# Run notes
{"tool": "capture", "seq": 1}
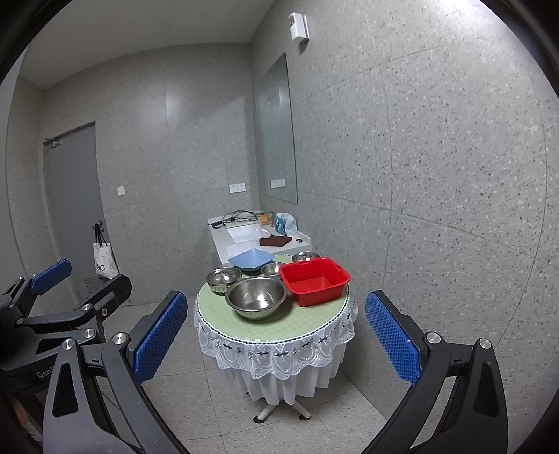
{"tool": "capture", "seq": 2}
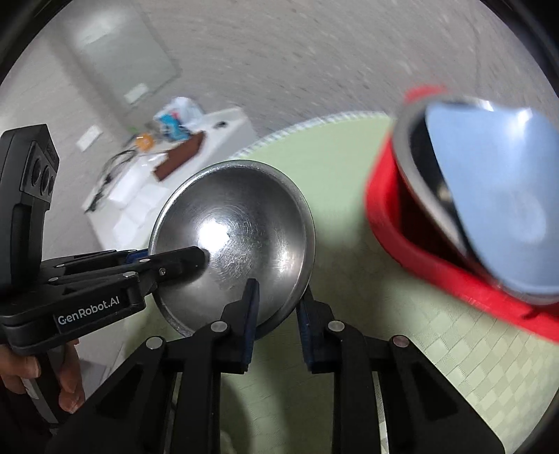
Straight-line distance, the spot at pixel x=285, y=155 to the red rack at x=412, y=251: 0.243 m.
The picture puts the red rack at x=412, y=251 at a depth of 0.086 m.
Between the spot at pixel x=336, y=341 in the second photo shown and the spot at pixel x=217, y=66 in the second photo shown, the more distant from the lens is the spot at pixel x=217, y=66 in the second photo shown.
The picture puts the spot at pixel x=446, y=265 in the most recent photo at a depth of 0.073 m.
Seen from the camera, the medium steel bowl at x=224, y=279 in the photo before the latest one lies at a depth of 0.818 m.
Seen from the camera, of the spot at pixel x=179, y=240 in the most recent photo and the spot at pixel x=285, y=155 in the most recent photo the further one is the spot at pixel x=285, y=155 in the most recent photo.
